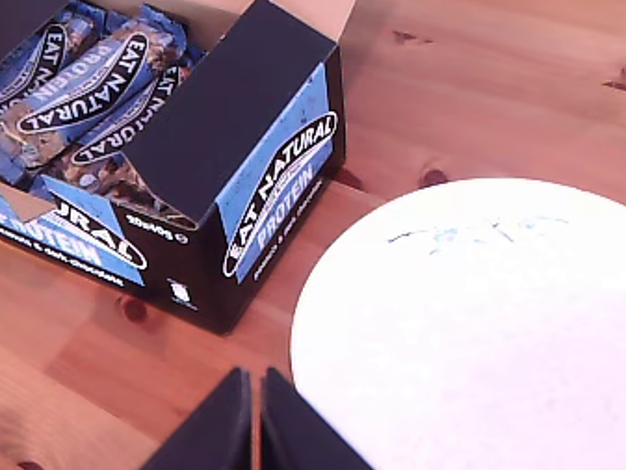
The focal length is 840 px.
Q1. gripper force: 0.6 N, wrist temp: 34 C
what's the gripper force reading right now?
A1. The gripper force is 0.6 N.

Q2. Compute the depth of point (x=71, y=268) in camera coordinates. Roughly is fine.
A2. 468 millimetres

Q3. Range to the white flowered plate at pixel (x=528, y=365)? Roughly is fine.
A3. 404 millimetres

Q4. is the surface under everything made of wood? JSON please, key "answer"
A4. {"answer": "yes"}

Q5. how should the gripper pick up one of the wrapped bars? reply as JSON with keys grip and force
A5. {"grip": "pinch across the narrow width near the middle", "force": "light, to avoid crushing the bar or tearing the wrapper"}

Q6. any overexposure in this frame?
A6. Yes, the round white object on the right is blown out, with much of its surface washed out.

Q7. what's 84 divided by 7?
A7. 84 divided by 7 is 12.

